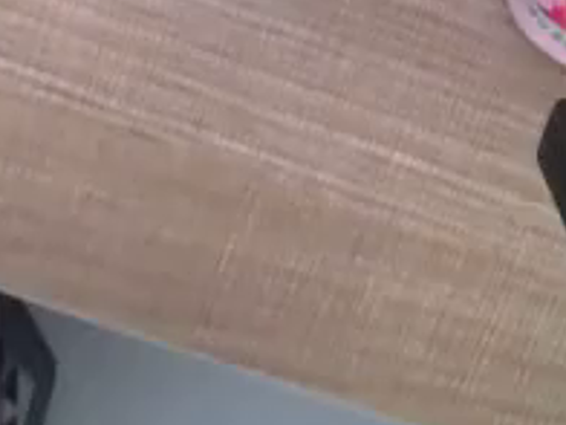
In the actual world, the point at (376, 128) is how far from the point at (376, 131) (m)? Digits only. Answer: 0.001
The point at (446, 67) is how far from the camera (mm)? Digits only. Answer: 295
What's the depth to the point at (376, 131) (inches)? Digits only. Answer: 11.6
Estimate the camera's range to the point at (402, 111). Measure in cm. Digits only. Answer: 29.5
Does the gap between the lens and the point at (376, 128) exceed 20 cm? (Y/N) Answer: Y.
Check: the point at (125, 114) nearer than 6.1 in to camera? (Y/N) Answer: N.
